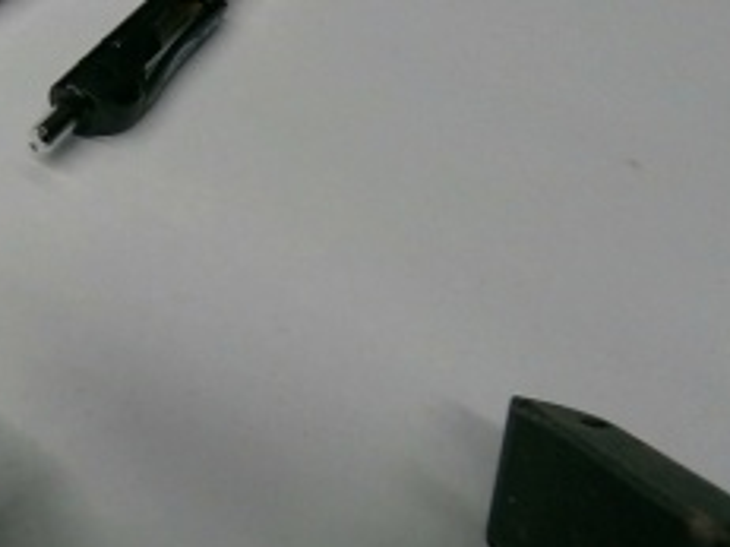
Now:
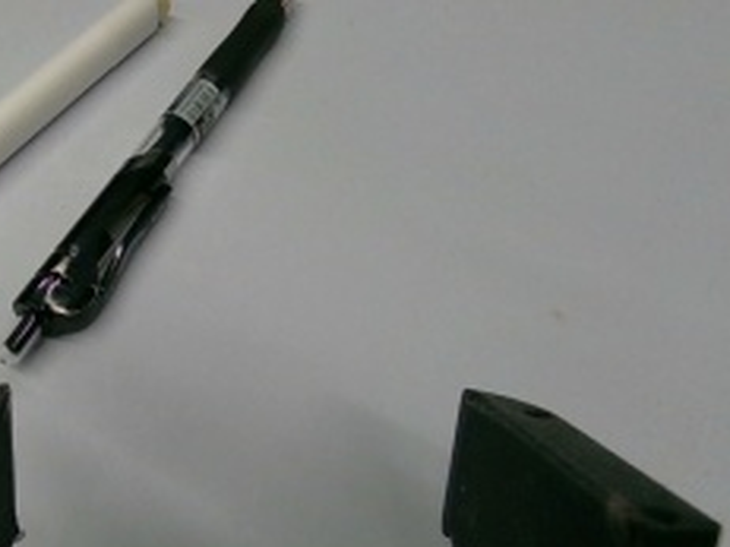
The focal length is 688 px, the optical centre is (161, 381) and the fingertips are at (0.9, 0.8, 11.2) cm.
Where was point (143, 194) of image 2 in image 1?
[198, 4]
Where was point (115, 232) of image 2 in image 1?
[165, 36]
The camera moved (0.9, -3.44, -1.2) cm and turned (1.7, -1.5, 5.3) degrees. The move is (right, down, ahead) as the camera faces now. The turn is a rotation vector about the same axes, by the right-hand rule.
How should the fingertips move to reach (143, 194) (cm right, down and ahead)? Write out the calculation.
Same point in image 1: (198, 4)
Lens distortion: small
Without the rotation = (198, 4) rotated by (-1.7, 1.5, -5.3) degrees = (182, 27)
Shift in y = 27 - 194 = -167 px
Pixels from centre = 27 - 381 = -354 px
Depth = (focal length · move down - pixels from centre · move ahead) / shift = (688 · (-3.44) - (-354) · (-1.2)) / (-167) = (-2366.72 - 424.8) / (-167) = -2791.52 / (-167) = 16.7 cm
Right of the camera = (x - centre x) · depth / focal length = (143 - 161) · 16.7 / 688 = -0.4 cm
Down from the camera = (y - centre y) · depth / focal length = (194 - 381) · 16.7 / 688 = -4.5 cm
Offset = (right, down, depth) - fingertips = (-0.4, -4.5, 16.7) - (0.9, 0.8, 11.2) = (-1.3, -5.3, 5.5) cm
Between the fingers? no
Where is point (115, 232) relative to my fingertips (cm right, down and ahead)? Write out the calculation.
Same point in image 1: (165, 36)
Lens distortion: small
Without the rotation = (165, 36) rotated by (-1.7, 1.5, -5.3) degrees = (152, 61)
Shift in y = 61 - 232 = -171 px
Pixels from centre = 61 - 381 = -320 px
Depth = (focal length · move down - pixels from centre · move ahead) / shift = (688 · (-3.44) - (-320) · (-1.2)) / (-171) = (-2366.72 - 384) / (-171) = -2750.72 / (-171) = 16.1 cm
Right of the camera = (x - centre x) · depth / focal length = (115 - 161) · 16.1 / 688 = -1.1 cm
Down from the camera = (y - centre y) · depth / focal length = (232 - 381) · 16.1 / 688 = -3.5 cm
Offset = (right, down, depth) - fingertips = (-1.1, -3.5, 16.1) - (0.9, 0.8, 11.2) = (-2.0, -4.3, 4.9) cm
Between the fingers? no
